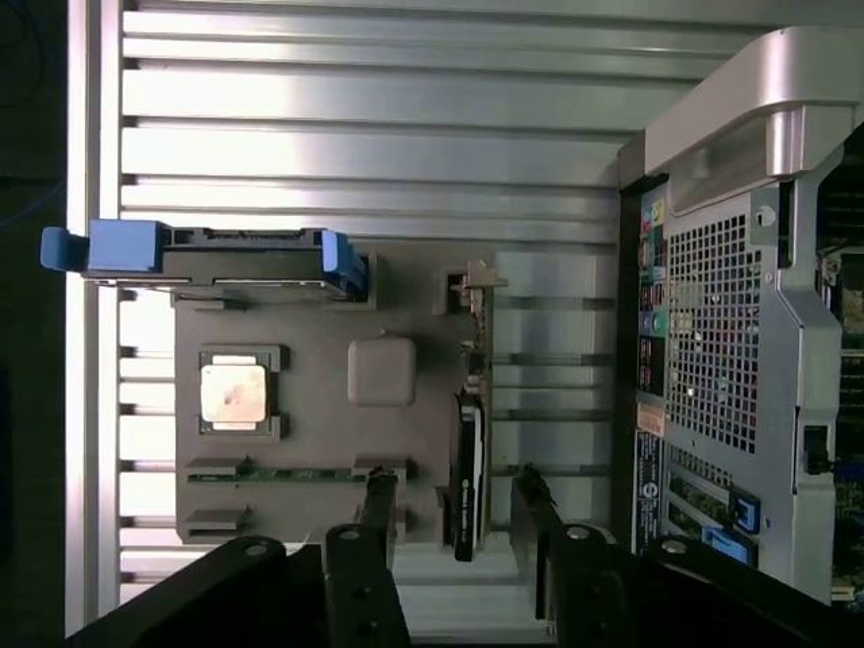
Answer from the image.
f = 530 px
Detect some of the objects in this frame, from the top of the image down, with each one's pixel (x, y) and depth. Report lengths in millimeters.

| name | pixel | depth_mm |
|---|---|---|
| gray square block | [381, 370] | 227 |
| CPU processor | [238, 392] | 349 |
| silver computer case | [748, 402] | 242 |
| green RAM stick | [255, 474] | 350 |

